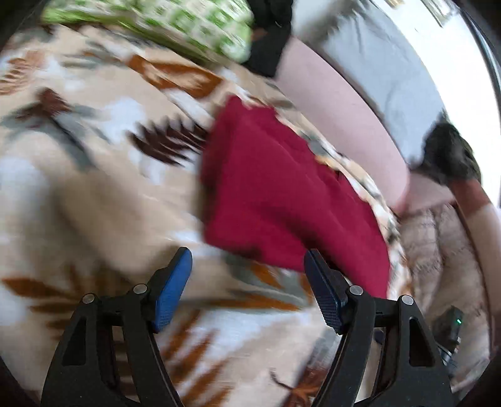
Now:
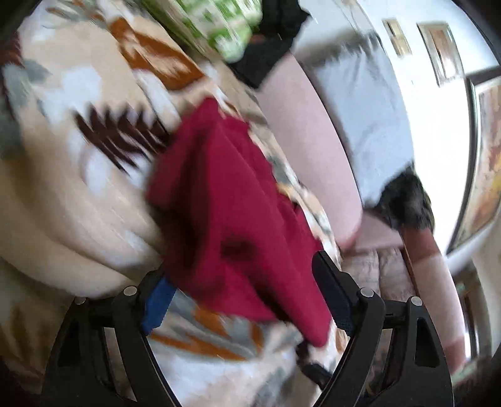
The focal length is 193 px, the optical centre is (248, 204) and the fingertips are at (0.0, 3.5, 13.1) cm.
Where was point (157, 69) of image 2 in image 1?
[180, 85]
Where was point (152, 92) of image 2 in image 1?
[184, 104]
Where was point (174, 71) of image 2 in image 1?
[196, 83]
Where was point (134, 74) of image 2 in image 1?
[164, 94]
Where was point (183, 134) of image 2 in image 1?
[218, 129]
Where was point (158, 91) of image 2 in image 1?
[188, 102]
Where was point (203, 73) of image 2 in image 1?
[220, 77]
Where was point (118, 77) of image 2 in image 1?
[153, 99]
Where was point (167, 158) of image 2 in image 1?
[210, 147]
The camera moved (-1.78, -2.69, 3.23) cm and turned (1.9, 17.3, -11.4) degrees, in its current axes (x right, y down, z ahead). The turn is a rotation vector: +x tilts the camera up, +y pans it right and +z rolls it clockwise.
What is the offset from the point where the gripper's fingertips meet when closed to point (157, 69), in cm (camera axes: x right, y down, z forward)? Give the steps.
Match in image 1: (180, 85)
Lens distortion: too large to triangulate
Depth ≈ 17.1 cm
Right of the camera ≈ -11.0 cm
Down from the camera ≈ -16.4 cm
From the fingertips = (right, down, depth) − fingertips = (-11.0, -16.4, 17.1) − (0.0, 3.5, 13.1) = (-11.0, -19.9, 4.0) cm
Between the fingers? no
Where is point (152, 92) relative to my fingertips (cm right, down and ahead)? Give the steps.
Match in image 1: (184, 104)
Lens distortion: too large to triangulate
Depth ≈ 14.8 cm
Right of the camera ≈ -9.3 cm
Down from the camera ≈ -10.9 cm
From the fingertips = (right, down, depth) − fingertips = (-9.3, -10.9, 14.8) − (0.0, 3.5, 13.1) = (-9.3, -14.4, 1.7) cm
Between the fingers? no
